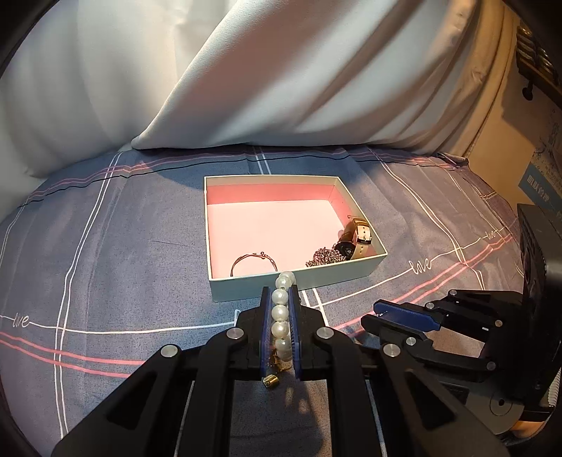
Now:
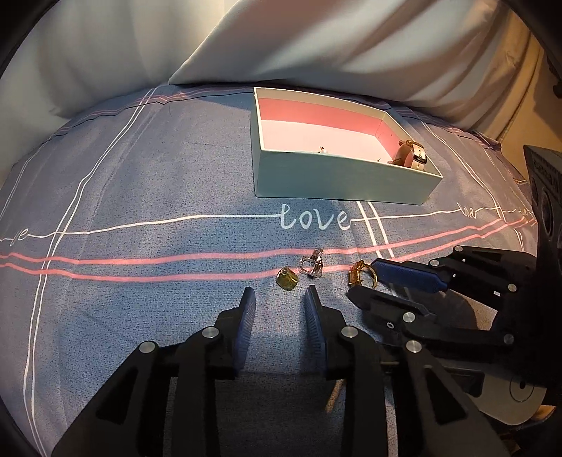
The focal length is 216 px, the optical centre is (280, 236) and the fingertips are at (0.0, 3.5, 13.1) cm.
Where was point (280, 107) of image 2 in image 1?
[230, 192]
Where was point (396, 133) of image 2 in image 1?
[347, 201]
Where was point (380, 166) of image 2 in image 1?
[318, 269]
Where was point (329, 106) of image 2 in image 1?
[279, 183]
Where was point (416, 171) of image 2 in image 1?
[357, 260]
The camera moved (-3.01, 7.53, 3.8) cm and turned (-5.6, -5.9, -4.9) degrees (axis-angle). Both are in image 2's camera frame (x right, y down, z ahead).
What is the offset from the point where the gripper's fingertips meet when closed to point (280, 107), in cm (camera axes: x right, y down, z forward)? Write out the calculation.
Match in image 1: (230, 192)
Lens distortion: too large to triangulate
Depth by eye ≈ 24.6 cm
Right of the camera ≈ 0.0 cm
Down from the camera ≈ -16.8 cm
Offset = (right, down, depth) − fingertips = (0.0, -16.8, 24.6) − (0.0, 3.5, 13.1) = (0.0, -20.3, 11.5) cm
Would the fingertips close on that exact spot? no
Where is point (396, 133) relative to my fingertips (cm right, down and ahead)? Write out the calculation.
Match in image 1: (347, 201)
Lens distortion: too large to triangulate
Depth by eye ≈ 24.5 cm
Right of the camera ≈ 16.2 cm
Down from the camera ≈ -14.5 cm
Offset = (right, down, depth) − fingertips = (16.2, -14.5, 24.5) − (0.0, 3.5, 13.1) = (16.2, -18.0, 11.4) cm
Would the fingertips close on that exact spot? no
